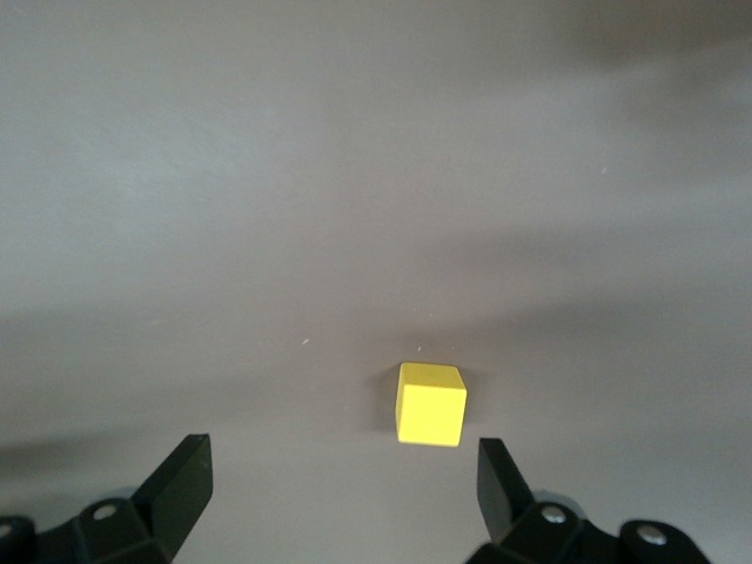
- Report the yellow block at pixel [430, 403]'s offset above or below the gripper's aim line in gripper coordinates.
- 0.056 metres down
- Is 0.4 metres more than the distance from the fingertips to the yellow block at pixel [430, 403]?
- yes
